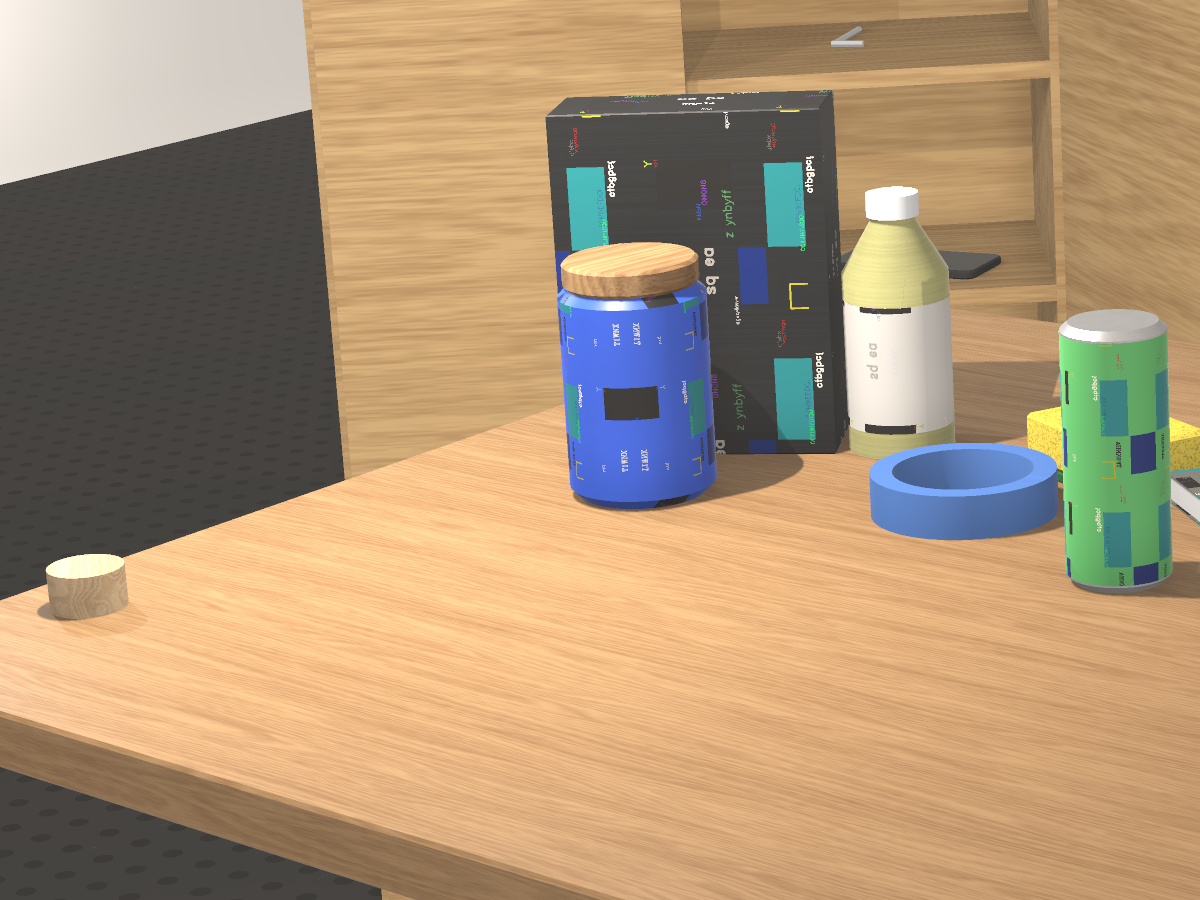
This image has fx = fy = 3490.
estimated depth of the can at 1116,450: 1.71 m
depth of the box at 742,234: 1.97 m
distance the box at 742,234 to the can at 1116,450: 0.34 m
the cylinder at 87,586 distance from viewpoint: 1.80 m
pixel 702,163 distance to camera: 1.97 m
pixel 844,246 vs pixel 625,228 nearer camera: pixel 625,228
real distance the cylinder at 87,586 to pixel 702,163: 0.43 m
depth to pixel 787,117: 1.95 m
